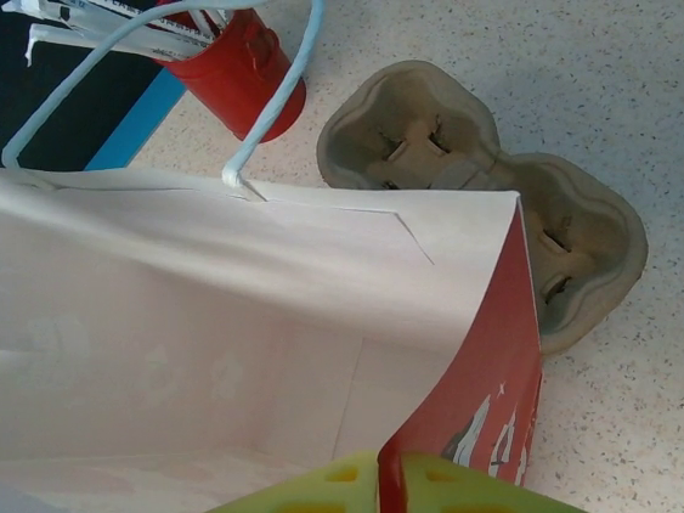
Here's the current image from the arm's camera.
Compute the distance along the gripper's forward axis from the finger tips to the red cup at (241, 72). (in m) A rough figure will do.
The axial distance from the jaws to the red cup at (241, 72) is 0.37m.
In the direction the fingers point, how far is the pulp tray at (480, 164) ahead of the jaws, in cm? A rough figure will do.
The approach-axis offset between the TCP and the pulp tray at (480, 164) is 23cm.
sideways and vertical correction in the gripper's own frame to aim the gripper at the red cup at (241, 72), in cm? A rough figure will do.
To line the gripper up with the red cup at (241, 72) in its own frame, it should move 12cm left and 7cm up.
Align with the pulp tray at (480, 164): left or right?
The pulp tray at (480, 164) lies to the gripper's right.
